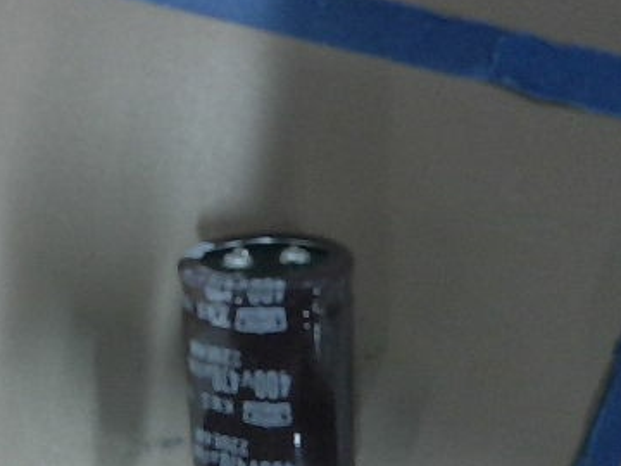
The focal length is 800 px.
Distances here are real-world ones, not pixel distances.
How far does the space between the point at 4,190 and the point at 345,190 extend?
0.07 m

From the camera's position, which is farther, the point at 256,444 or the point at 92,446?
the point at 92,446

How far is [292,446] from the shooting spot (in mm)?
136

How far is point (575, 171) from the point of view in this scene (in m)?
0.15

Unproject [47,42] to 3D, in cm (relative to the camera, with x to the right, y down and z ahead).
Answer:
(-4.8, -3.5, 14.4)

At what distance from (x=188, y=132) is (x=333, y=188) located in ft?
0.10

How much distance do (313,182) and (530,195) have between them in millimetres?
39

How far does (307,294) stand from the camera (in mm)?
130

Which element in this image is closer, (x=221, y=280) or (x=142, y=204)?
(x=221, y=280)

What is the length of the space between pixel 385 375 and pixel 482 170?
0.146 ft

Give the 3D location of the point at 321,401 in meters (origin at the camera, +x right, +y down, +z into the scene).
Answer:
(0.002, 0.029, 0.136)

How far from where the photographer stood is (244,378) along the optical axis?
134 millimetres

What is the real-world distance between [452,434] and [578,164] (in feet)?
0.19

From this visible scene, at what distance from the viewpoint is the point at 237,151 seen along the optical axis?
0.486ft

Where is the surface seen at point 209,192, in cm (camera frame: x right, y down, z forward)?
(-1.9, -0.8, 15.0)

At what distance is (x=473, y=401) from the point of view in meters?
0.16

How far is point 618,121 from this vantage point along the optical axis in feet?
0.47

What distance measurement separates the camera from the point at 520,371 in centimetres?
15.7

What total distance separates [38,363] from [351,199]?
0.07 m

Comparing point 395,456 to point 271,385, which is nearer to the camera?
point 271,385

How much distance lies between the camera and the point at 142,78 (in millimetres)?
145
